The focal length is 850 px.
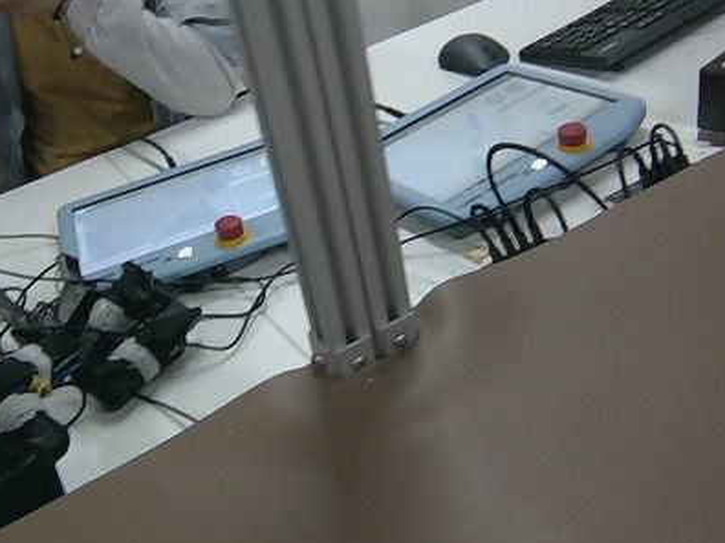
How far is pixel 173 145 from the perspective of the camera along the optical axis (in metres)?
1.07

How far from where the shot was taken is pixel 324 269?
504 millimetres

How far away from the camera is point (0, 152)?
1.19 m

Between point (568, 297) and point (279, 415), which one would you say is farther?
point (568, 297)

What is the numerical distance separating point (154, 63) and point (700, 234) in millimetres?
689

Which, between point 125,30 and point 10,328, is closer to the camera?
point 10,328

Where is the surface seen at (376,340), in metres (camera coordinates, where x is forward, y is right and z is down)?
(0.543, 0.008, 0.044)

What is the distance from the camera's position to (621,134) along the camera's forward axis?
2.874 ft

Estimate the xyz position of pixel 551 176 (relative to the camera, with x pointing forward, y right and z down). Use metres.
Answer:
(0.830, 0.179, -0.091)

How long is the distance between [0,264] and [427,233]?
18.31 inches

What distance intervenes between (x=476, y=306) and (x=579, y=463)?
5.59 inches

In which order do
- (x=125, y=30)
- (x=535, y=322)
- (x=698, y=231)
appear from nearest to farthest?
1. (x=535, y=322)
2. (x=698, y=231)
3. (x=125, y=30)

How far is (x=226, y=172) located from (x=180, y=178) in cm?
5.4

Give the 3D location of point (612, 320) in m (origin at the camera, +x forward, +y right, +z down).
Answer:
(0.555, 0.156, 0.031)

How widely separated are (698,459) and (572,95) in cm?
57.6

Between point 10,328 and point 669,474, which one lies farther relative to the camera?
point 10,328

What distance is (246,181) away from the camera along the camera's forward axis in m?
0.92

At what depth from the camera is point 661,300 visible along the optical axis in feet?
1.85

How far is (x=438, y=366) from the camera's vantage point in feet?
1.78

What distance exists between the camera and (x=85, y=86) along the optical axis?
114.8cm

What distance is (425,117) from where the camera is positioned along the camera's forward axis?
972 millimetres

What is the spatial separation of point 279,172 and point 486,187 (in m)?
0.41

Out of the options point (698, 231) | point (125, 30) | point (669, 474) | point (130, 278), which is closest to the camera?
point (669, 474)
